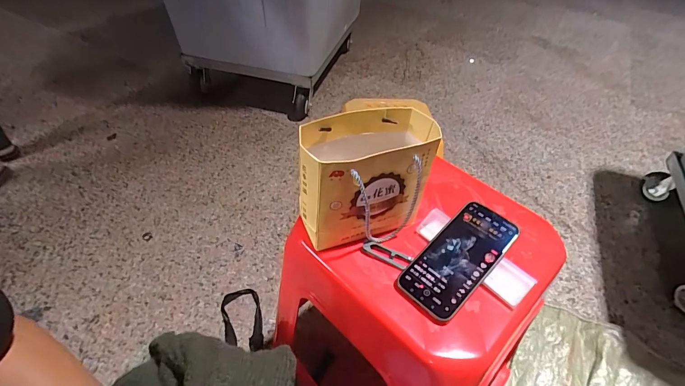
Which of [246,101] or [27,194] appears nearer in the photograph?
[27,194]

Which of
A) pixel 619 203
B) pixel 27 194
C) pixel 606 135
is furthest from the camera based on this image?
pixel 606 135

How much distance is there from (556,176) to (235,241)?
1122mm

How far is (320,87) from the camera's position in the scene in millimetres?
1621

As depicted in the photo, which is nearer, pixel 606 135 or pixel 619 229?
pixel 619 229

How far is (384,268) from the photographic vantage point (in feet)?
1.490

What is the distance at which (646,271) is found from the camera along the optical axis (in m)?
1.011

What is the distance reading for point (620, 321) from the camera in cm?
93.6

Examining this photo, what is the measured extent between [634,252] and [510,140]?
0.561 meters

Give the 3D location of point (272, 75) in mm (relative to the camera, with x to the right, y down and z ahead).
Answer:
(-261, -439, 1356)

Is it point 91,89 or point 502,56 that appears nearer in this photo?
point 91,89

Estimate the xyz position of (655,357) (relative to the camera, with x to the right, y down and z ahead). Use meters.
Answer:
(0.733, 0.384, 0.848)

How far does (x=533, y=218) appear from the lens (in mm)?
520

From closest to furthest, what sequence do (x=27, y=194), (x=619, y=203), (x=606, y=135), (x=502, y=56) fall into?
(x=27, y=194) → (x=619, y=203) → (x=606, y=135) → (x=502, y=56)

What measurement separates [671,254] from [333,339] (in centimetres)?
96.3

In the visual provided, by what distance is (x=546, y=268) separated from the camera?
1.589 ft

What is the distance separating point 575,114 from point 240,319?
61.32 inches

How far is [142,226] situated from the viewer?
1.041 metres

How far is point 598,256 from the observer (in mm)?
1073

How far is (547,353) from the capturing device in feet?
2.832

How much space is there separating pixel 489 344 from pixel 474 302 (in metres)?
0.048

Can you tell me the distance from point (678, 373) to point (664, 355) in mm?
60

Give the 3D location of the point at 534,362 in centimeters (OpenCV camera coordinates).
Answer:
(45.1, 39.6, 84.8)
